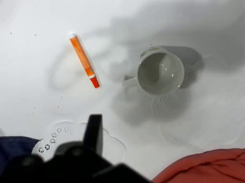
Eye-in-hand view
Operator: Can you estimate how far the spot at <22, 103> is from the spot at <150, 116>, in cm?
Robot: approx 30.8 cm
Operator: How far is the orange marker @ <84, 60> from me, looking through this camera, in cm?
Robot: The orange marker @ <84, 60> sits about 61.3 cm away.
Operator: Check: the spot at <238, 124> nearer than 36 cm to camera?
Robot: no
